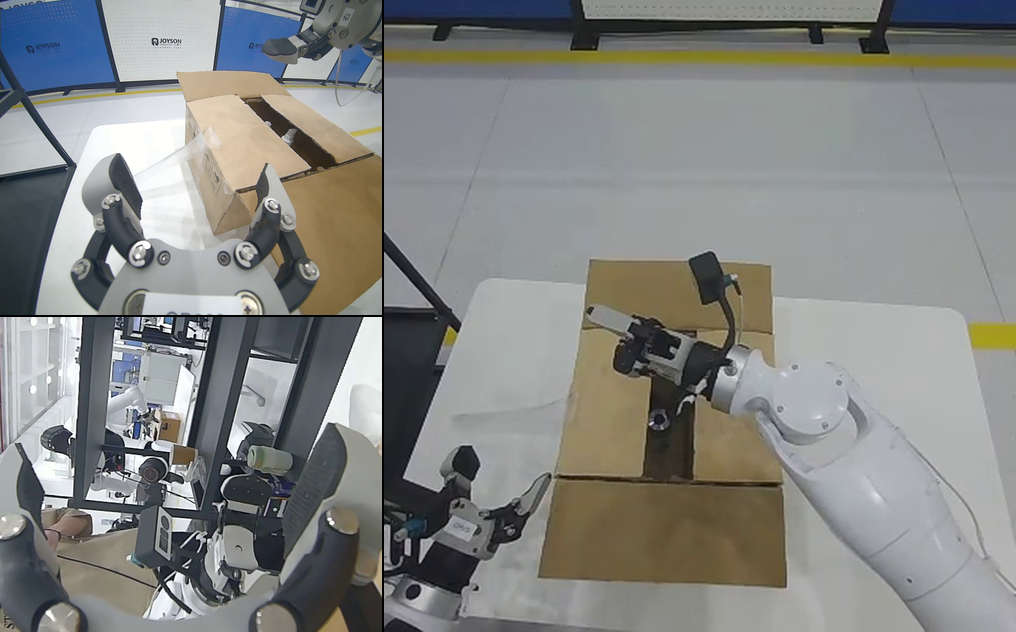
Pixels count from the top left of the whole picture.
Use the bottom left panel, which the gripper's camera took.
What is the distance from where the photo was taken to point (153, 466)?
1464 millimetres

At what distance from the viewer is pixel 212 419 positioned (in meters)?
0.80

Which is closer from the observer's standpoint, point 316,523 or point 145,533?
point 316,523

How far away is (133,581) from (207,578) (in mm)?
549

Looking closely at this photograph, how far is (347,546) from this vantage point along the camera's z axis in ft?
0.24

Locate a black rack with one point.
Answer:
(227, 336)

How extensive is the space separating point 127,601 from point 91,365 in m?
0.61

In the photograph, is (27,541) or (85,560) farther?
(85,560)

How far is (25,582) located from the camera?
0.229ft

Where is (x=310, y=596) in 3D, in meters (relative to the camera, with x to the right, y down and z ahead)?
(0.026, 0.026, 0.069)

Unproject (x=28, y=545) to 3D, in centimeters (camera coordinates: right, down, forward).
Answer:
(-4.0, 1.8, 7.6)

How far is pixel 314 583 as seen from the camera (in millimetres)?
71

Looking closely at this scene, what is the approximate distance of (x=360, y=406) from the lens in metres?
0.45

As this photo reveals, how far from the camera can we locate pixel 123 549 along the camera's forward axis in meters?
0.93

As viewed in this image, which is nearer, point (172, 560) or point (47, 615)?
point (47, 615)

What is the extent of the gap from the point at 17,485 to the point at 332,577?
9.1 centimetres

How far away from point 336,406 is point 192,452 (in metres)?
0.52

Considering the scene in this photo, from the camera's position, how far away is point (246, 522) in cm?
38.2
